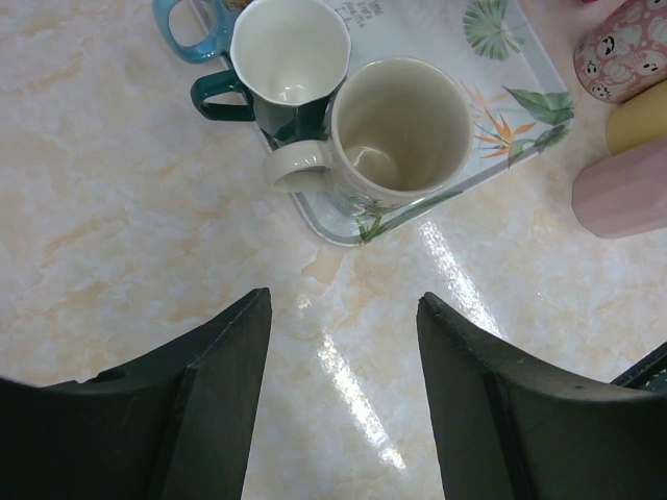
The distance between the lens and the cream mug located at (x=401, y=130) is 33.0 cm.
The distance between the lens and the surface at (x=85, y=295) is 35.0 cm.
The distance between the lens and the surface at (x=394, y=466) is 36.7 cm.
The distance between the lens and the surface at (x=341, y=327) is 37.6 cm.
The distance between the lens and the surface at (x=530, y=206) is 41.8 cm.
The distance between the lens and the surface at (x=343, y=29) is 28.2 cm.
